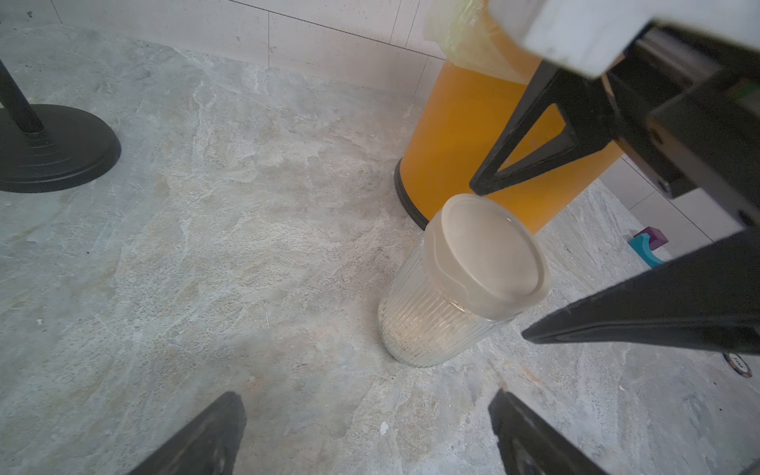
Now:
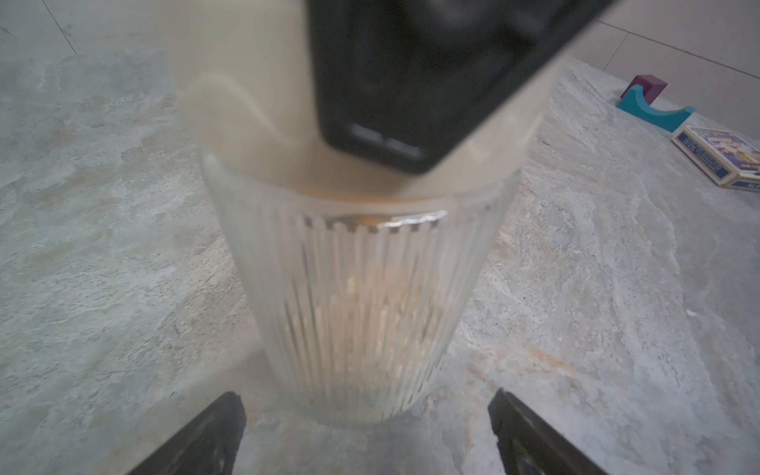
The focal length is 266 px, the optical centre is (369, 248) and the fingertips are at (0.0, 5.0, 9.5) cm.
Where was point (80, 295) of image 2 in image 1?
[295, 240]
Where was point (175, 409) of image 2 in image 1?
[344, 318]
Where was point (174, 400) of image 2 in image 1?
[343, 313]
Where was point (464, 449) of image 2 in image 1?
[478, 395]
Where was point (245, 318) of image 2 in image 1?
[376, 287]
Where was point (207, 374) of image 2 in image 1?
[358, 307]
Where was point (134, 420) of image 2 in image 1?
[325, 315]
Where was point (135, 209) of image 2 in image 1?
[317, 199]
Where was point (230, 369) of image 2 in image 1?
[368, 310]
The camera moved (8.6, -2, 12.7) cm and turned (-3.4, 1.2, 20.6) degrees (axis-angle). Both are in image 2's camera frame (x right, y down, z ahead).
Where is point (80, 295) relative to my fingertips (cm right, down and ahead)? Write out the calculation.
In image 1: (295, 240)
Lens distortion: small
Without the rotation = (295, 240) rotated by (3.4, -1.2, -20.6) degrees = (288, 252)
Parallax in x = 288 − 80 = 208 px
Pixels from centre = 288 − 369 = -81 px
Depth = (focal length × move right − pixels from centre × move ahead) / parallax = (266 × 8.6 − (-81) × 12.7) / 208 = (2287.6 − (-1028.7)) / 208 = 3316.3 / 208 = 15.9 cm
Right of the camera ≈ -17.4 cm
Down from the camera ≈ 2.6 cm
From the fingertips = (right, down, depth) − fingertips = (-17.4, 2.6, 15.9) − (0.0, 5.0, 9.5) = (-17.4, -2.4, 6.4) cm
Between the fingers? no
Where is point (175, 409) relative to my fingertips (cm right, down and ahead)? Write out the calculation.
In image 1: (344, 318)
Lens distortion: small
Without the rotation = (344, 318) rotated by (3.4, -1.2, -20.6) degrees = (362, 307)
Parallax in x = 362 − 175 = 187 px
Pixels from centre = 362 − 369 = -7 px
Depth = (focal length × move right − pixels from centre × move ahead) / parallax = (266 × 8.6 − (-7) × 12.7) / 187 = (2287.6 − (-88.9)) / 187 = 2376.5 / 187 = 12.7 cm
Right of the camera ≈ -9.3 cm
Down from the camera ≈ 7.2 cm
From the fingertips = (right, down, depth) − fingertips = (-9.3, 7.2, 12.7) − (0.0, 5.0, 9.5) = (-9.3, 2.2, 3.2) cm
Between the fingers? no
